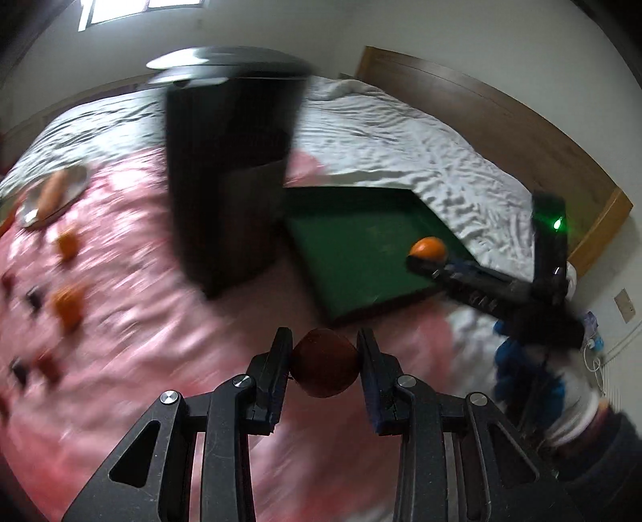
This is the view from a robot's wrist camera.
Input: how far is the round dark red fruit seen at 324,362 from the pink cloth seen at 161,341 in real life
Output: The segment joining the pink cloth seen at 161,341 and the round dark red fruit seen at 324,362 has a length of 173 mm.
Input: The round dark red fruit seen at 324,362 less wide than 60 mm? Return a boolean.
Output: True
